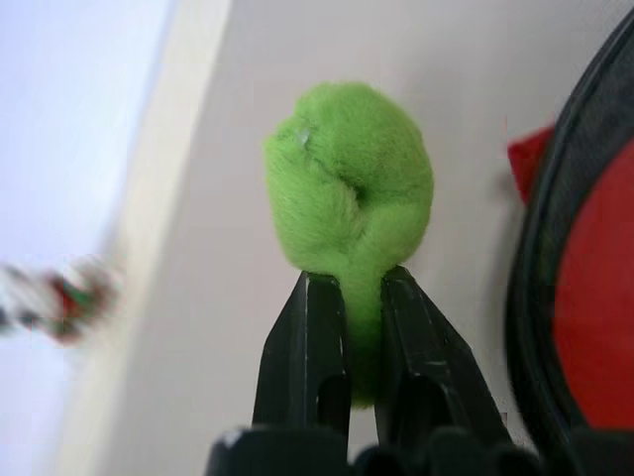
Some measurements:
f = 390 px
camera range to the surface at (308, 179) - 0.082 m
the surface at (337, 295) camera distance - 0.076 m
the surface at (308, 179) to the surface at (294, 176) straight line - 0.003 m
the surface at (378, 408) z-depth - 0.075 m
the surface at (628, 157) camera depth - 0.113 m
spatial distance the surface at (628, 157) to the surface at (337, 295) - 0.101 m
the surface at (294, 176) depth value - 0.083 m
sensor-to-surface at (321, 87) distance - 0.088 m
